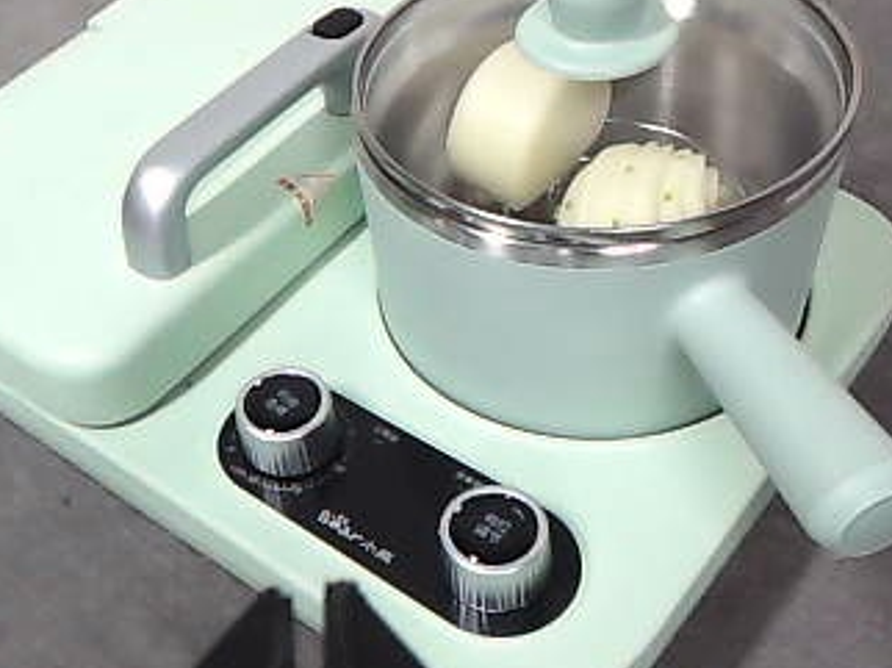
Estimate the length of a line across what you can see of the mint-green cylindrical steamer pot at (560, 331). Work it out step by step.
Actual size ≈ 14.1 cm
Edge pixels: (381, 297), (822, 231)
Size in the image = √((822 - 381)² + (297 - 231)²) = 446 px
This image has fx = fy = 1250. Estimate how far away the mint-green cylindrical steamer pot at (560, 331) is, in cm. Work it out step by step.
Distance from the camera = focal length × actual size / size in the image = 1250 × 14.1 / 446 = 39.5 cm
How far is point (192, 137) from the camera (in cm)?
43.7
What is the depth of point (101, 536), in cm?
47.8
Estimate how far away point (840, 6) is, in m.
0.646
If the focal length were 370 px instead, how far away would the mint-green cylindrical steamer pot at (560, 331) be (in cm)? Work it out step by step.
Distance from the camera = focal length × actual size / size in the image = 370 × 14.1 / 446 = 11.7 cm
